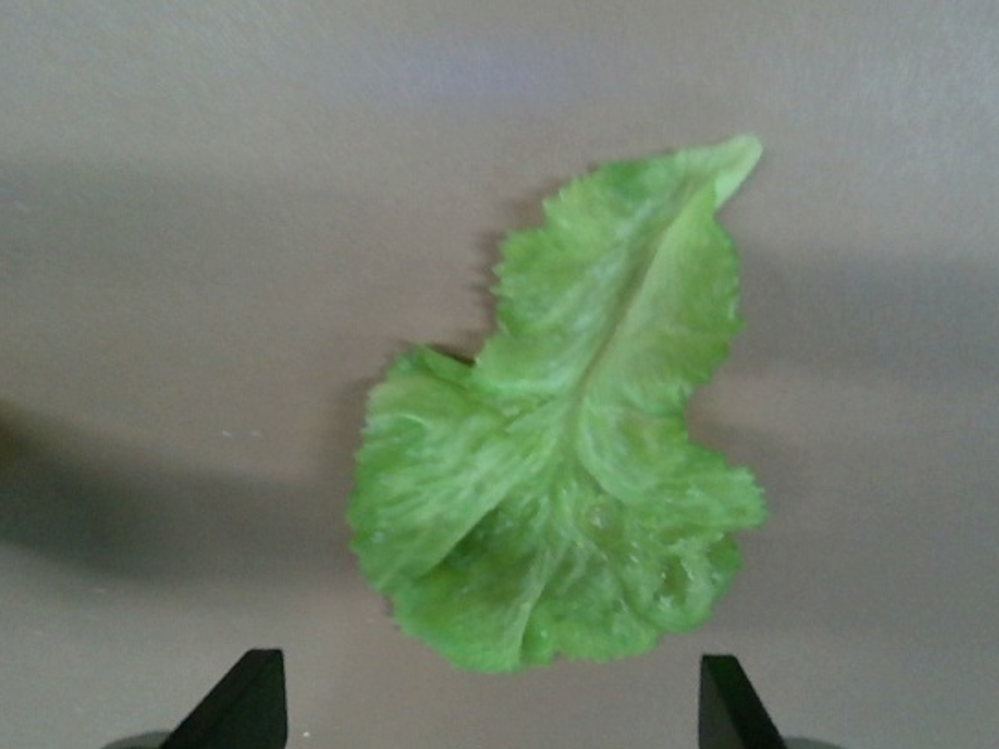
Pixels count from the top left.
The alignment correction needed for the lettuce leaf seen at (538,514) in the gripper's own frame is 0.4 in right and 1.0 in up.
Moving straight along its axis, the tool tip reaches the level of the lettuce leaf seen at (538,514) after 1.8 in.
